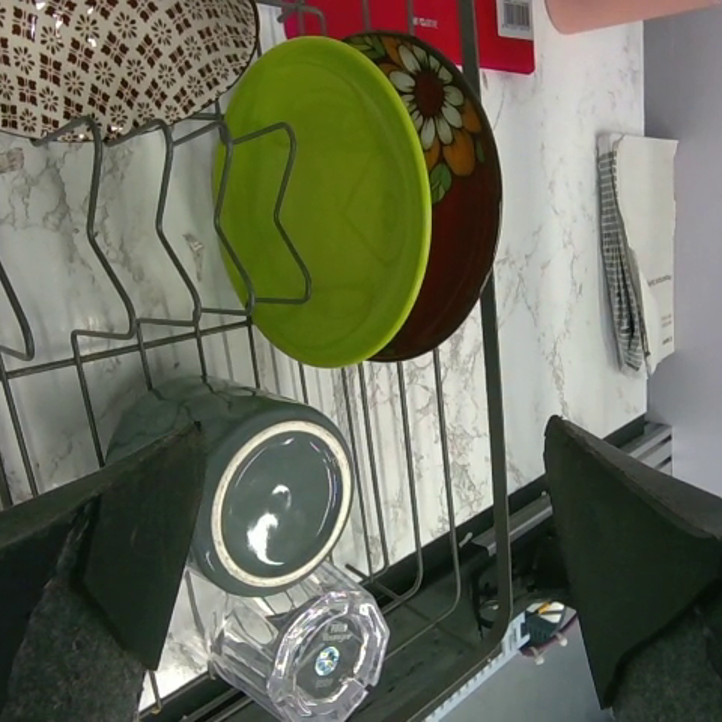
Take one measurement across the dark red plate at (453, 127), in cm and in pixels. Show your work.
True size ≈ 13.2 cm
Opposite edges: (417, 40), (443, 340)
Size in pixels = √((443 − 417)² + (340 − 40)²) = 301 px
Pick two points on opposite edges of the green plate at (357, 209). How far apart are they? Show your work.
True size ≈ 14.5 cm
Opposite edges: (275, 49), (376, 351)
Size in pixels = √((376 − 275)² + (351 − 49)²) = 318 px
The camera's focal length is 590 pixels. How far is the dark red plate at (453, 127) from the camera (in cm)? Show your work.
Distance from the camera = focal length × true size / size in pixels = 590 × 13.2 / 301 = 25.9 cm
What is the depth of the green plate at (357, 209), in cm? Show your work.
Distance from the camera = focal length × true size / size in pixels = 590 × 14.5 / 318 = 26.9 cm
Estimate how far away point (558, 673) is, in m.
0.63
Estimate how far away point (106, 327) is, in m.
0.30
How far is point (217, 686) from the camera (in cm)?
36.3
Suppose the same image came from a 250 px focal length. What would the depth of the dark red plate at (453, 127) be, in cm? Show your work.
Distance from the camera = focal length × true size / size in pixels = 250 × 13.2 / 301 = 11.0 cm
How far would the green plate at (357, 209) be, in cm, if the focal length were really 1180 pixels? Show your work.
Distance from the camera = focal length × true size / size in pixels = 1180 × 14.5 / 318 = 53.8 cm
